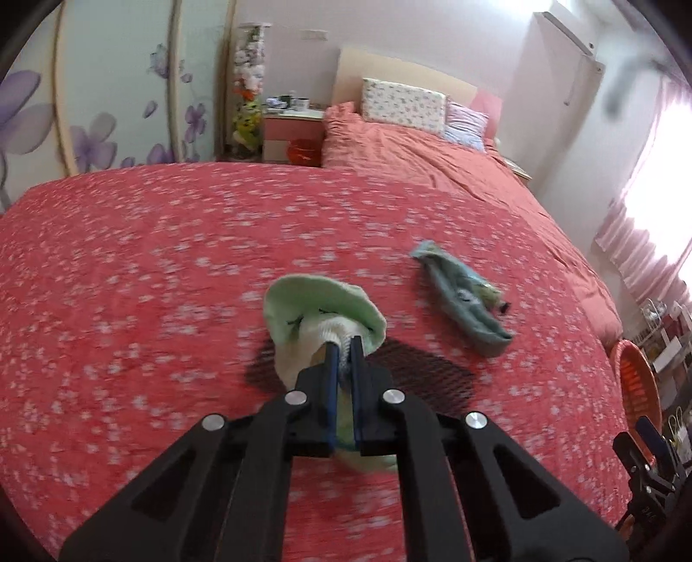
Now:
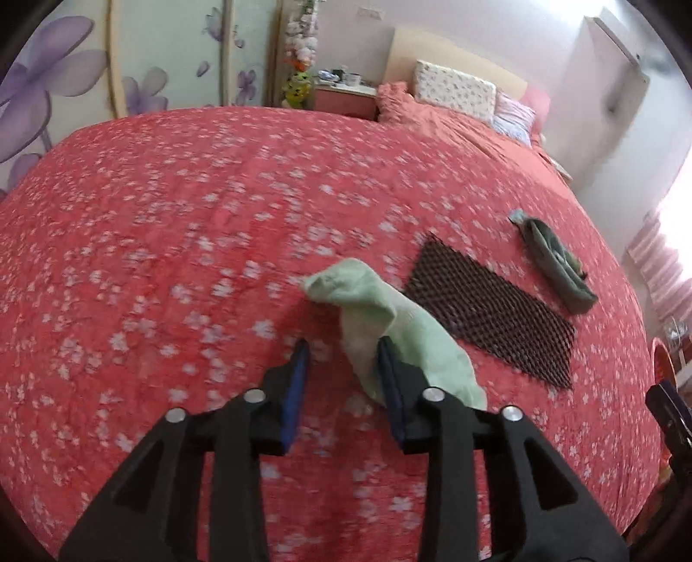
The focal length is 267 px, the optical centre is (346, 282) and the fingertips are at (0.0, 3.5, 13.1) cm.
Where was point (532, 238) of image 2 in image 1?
[429, 278]
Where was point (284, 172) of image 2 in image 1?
[171, 246]
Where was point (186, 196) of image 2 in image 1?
[96, 278]
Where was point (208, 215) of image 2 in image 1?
[109, 299]
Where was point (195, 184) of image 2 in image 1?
[104, 265]
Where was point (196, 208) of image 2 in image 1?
[102, 291]
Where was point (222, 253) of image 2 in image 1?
[115, 336]
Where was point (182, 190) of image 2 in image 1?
[94, 272]
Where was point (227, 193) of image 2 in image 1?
[124, 275]
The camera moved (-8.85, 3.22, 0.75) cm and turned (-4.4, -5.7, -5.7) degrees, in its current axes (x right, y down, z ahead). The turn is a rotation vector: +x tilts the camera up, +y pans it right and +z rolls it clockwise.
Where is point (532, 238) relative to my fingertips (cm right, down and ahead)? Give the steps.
Same point in image 1: (429, 278)
Lens distortion: too large to triangulate
Estimated depth ≈ 22.1 cm
Right of the camera ≈ 19.0 cm
Down from the camera ≈ -4.5 cm
Offset = (right, down, depth) − fingertips = (19.0, -4.5, 22.1) − (0.0, 3.5, 13.1) = (19.0, -8.0, 9.0) cm
Between the fingers? no
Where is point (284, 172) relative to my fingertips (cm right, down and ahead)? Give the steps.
Same point in image 1: (171, 246)
Lens distortion: too large to triangulate
Estimated depth ≈ 22.7 cm
Right of the camera ≈ -5.7 cm
Down from the camera ≈ -10.2 cm
Offset = (right, down, depth) − fingertips = (-5.7, -10.2, 22.7) − (0.0, 3.5, 13.1) = (-5.7, -13.7, 9.6) cm
Between the fingers? no
